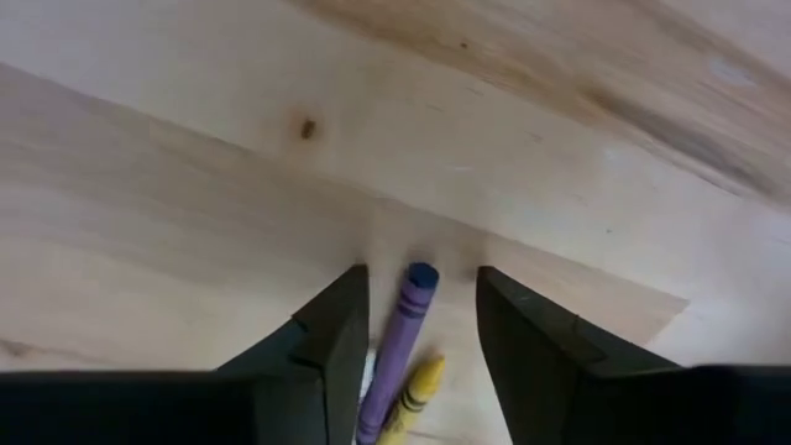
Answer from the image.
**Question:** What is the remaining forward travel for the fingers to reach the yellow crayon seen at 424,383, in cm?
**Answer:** Estimated 0.6 cm.

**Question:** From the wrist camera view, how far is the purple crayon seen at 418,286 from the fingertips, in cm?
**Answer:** My estimate: 0.4 cm.

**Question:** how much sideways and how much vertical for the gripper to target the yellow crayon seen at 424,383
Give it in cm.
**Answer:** Go 0.1 cm left and 3.9 cm down.

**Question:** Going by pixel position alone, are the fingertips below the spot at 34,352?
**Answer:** No.

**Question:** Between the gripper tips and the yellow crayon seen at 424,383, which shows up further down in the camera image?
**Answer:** In the camera image, the yellow crayon seen at 424,383 appears further down.

